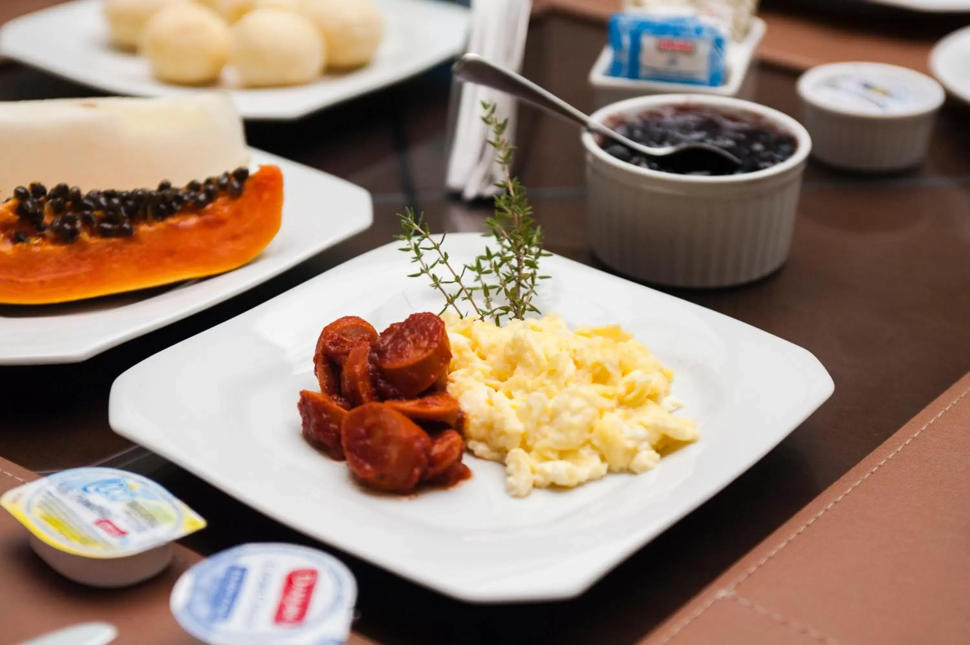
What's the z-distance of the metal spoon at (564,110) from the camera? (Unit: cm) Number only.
67.3

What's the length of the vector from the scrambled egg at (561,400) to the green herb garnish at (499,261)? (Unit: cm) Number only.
12.1

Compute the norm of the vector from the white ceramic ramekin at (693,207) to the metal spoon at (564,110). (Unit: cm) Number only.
7.1

